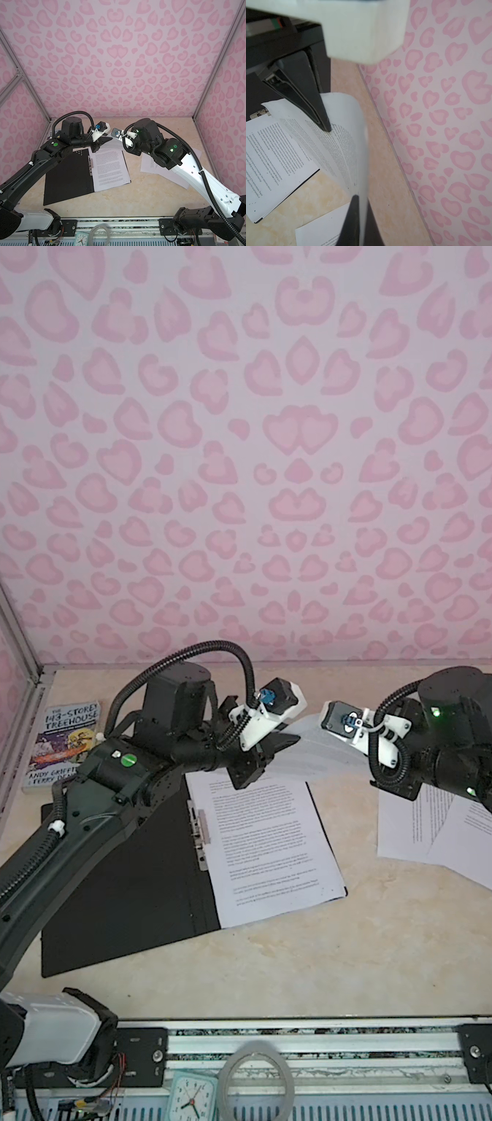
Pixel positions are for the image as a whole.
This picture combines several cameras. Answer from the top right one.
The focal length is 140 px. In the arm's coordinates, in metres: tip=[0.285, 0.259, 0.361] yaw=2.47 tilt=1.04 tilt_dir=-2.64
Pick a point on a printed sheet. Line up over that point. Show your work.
Printed sheet: pixel (259, 162)
Spot straight below the gripper: (282, 198)
Offset right in the image: about -0.070 m
Offset up in the image: about 0.076 m
Image right, in the arm's axes = (cos(yaw), sin(yaw)) = (cos(2.47), sin(2.47)) = (-0.783, 0.622)
Image up, in the arm's axes = (-sin(yaw), cos(yaw)) = (-0.622, -0.783)
Move = offset right * image right + offset up * image up = -0.070 * (-0.783, 0.622) + 0.076 * (-0.622, -0.783) = (0.008, -0.103) m
New position = tip + move = (0.285, 0.259) + (0.008, -0.103) = (0.293, 0.156) m
Distance to move = sqrt(0.008^2 + (-0.103)^2) = 0.103 m
Lined up before the move (within 0.02 m)? 0.103 >= 0.02, so no
